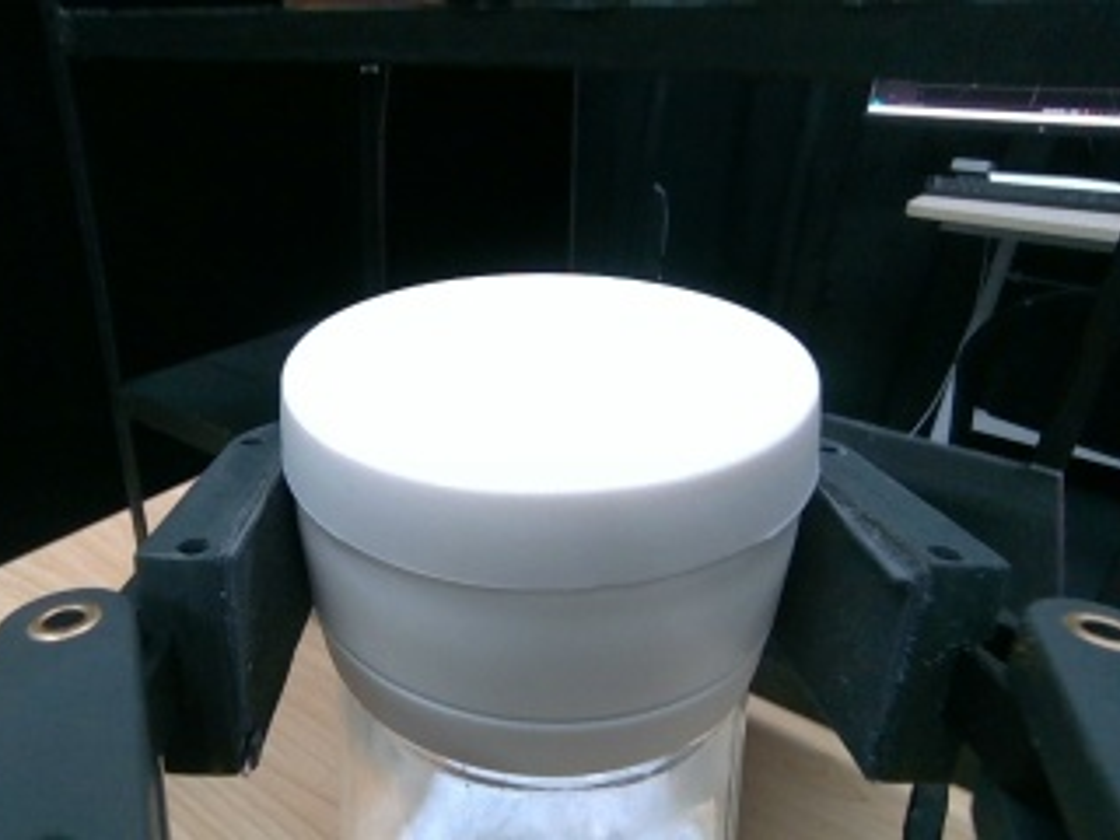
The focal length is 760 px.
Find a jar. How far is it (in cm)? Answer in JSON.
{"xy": [547, 526], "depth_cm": 6.0}
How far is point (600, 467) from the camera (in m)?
0.06
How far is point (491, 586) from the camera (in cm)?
6.2
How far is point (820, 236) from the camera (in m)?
1.84
